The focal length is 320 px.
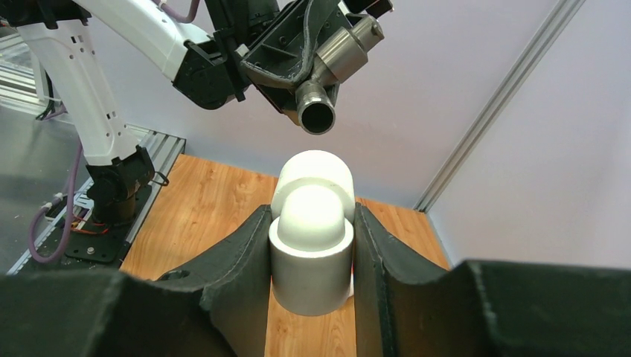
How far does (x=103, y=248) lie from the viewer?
0.518m

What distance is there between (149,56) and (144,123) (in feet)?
1.651

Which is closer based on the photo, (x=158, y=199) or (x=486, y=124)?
(x=158, y=199)

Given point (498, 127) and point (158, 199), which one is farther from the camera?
point (498, 127)

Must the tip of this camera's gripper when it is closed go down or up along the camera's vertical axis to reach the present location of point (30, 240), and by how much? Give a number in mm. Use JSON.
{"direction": "down", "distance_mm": 80}

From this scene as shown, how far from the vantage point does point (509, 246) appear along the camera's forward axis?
687 millimetres

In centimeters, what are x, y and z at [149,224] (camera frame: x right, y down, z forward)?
(-30.7, 9.0, 59.9)

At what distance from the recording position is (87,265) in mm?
495

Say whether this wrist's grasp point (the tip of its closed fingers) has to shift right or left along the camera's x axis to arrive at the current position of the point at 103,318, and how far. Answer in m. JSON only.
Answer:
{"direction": "left", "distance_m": 0.017}

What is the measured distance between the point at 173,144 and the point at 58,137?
23.2 centimetres

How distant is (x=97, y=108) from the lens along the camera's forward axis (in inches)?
17.61

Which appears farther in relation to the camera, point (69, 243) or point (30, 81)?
point (30, 81)

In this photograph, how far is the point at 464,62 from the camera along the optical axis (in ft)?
2.482

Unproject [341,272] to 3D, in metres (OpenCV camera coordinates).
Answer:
(0.011, 0.037, 0.123)

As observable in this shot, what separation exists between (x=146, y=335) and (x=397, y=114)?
0.840 m

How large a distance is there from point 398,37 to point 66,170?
0.748m

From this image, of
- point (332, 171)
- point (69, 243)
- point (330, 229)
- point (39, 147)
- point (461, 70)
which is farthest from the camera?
point (461, 70)

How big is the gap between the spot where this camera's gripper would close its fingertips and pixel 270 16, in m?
0.257

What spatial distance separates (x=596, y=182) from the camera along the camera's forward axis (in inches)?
21.96

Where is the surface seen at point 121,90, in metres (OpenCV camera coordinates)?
(-0.455, -0.206, 0.756)

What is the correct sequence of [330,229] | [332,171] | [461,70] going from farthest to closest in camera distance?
[461,70], [332,171], [330,229]

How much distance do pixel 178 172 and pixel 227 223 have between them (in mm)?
183

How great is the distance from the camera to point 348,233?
0.125 meters

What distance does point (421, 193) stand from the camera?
0.984 m

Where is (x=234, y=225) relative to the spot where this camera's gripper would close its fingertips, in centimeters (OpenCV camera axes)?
(-15.7, 8.4, 51.7)

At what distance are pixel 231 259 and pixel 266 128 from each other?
76.9 cm

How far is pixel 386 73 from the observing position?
76.2cm
